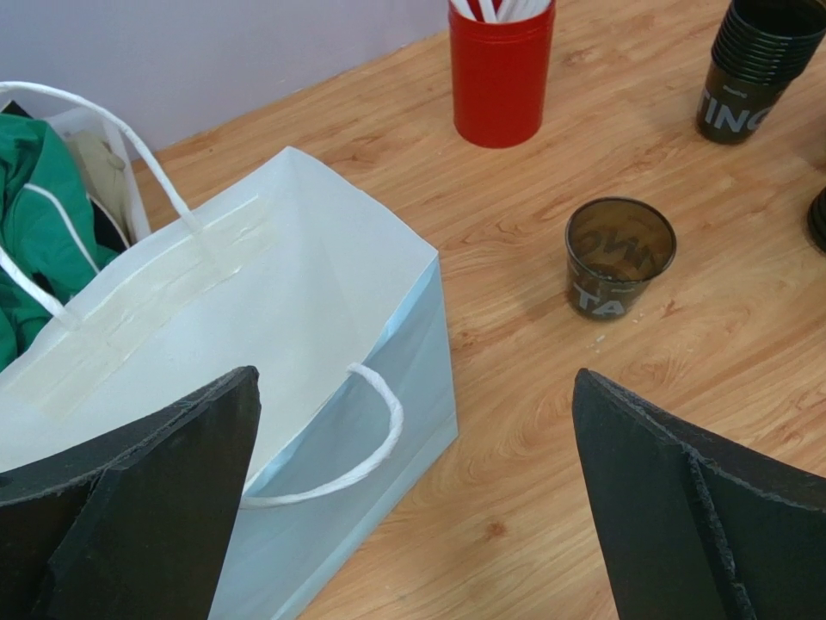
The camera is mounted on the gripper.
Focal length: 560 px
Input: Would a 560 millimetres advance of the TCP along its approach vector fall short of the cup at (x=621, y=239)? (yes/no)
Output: No.
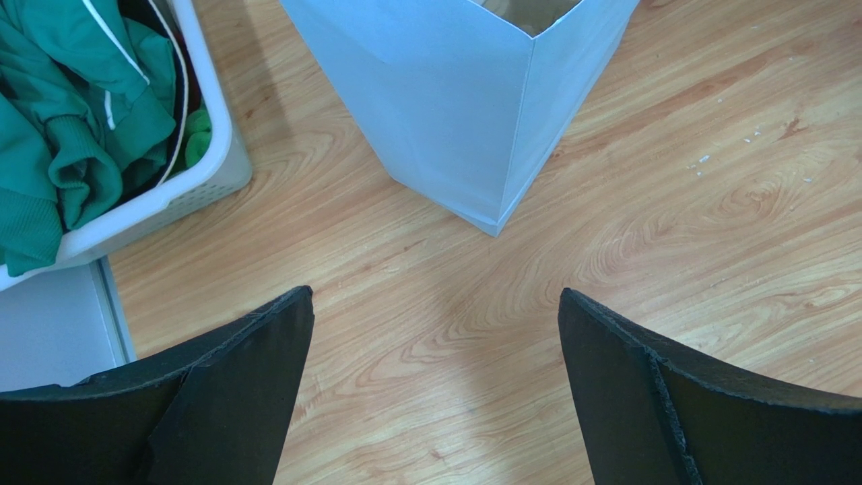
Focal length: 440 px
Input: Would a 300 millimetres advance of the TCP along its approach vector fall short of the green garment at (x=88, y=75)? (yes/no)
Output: No.
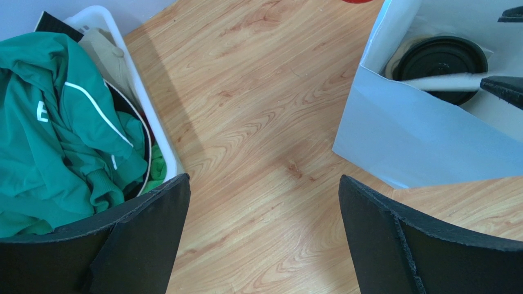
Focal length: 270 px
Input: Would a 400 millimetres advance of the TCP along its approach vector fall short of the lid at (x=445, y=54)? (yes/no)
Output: No.
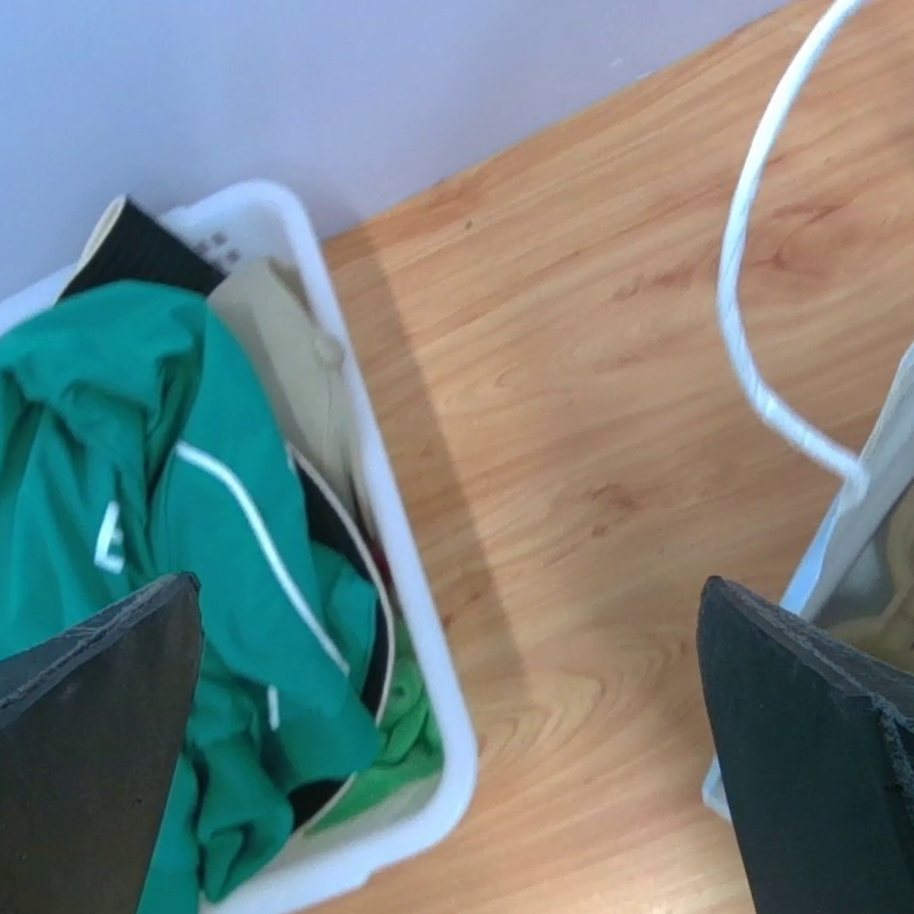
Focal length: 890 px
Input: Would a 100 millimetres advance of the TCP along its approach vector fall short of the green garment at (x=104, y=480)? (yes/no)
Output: Yes.
